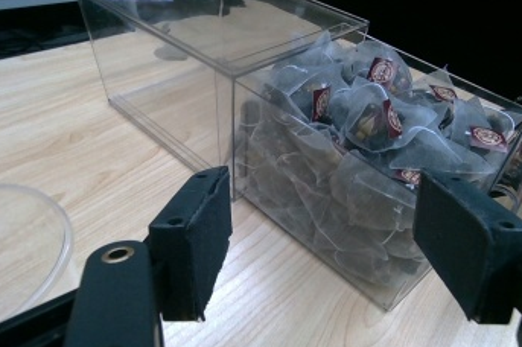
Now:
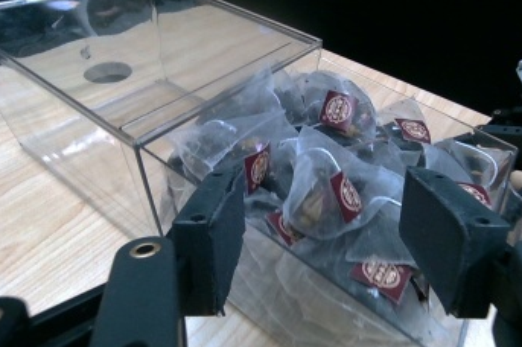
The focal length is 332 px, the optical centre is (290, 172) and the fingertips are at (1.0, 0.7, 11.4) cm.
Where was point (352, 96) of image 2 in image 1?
[394, 62]
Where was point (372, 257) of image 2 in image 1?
[409, 167]
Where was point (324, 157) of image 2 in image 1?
[377, 90]
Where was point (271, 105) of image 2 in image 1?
[330, 62]
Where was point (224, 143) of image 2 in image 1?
[296, 82]
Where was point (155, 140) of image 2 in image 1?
[246, 75]
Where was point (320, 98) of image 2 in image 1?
[366, 65]
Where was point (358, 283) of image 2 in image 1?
[398, 181]
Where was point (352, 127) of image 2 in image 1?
[393, 87]
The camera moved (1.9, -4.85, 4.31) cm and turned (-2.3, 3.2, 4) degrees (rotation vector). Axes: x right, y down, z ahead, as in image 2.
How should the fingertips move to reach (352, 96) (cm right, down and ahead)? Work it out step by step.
Match in image 1: (394, 62)
Lens distortion: small
Without the rotation = (394, 62) rotated by (2.3, -3.2, -4) degrees = (367, 42)
Shift in y = 42 − 96 = -54 px
Pixels from centre = 42 − 172 = -130 px
Depth = (focal length × move down − pixels from centre × move ahead) ÷ shift = (332 × (-4.85) − (-130) × 4.31) ÷ (-54) = (-1610.2 − (-560.3)) ÷ (-54) = -1049.9 ÷ (-54) = 19.4 cm
Right of the camera = (x − centre x) × depth ÷ focal length = (352 − 290) × 19.4 ÷ 332 = 3.6 cm
Down from the camera = (y − centre y) × depth ÷ focal length = (96 − 172) × 19.4 ÷ 332 = -4.4 cm
From the fingertips = (right, down, depth) − fingertips = (3.6, -4.4, 19.4) − (1.0, 0.7, 11.4) = (2.6, -5.1, 8.0) cm
Is that point where the fingertips would close? no
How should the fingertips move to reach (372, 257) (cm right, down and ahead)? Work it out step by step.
Match in image 1: (409, 167)
Lens distortion: small
Without the rotation = (409, 167) rotated by (2.3, -3.2, -4) degrees = (388, 146)
Shift in y = 146 − 257 = -111 px
Pixels from centre = 146 − 172 = -26 px
Depth = (focal length × move down − pixels from centre × move ahead) ÷ shift = (332 × (-4.85) − (-26) × 4.31) ÷ (-111) = (-1610.2 − (-112.06)) ÷ (-111) = -1498.14 ÷ (-111) = 13.5 cm
Right of the camera = (x − centre x) × depth ÷ focal length = (372 − 290) × 13.5 ÷ 332 = 3.3 cm
Down from the camera = (y − centre y) × depth ÷ focal length = (257 − 172) × 13.5 ÷ 332 = 3.5 cm
From the fingertips = (right, down, depth) − fingertips = (3.3, 3.5, 13.5) − (1.0, 0.7, 11.4) = (2.3, 2.8, 2.1) cm
Is that point where the fingertips would close? no
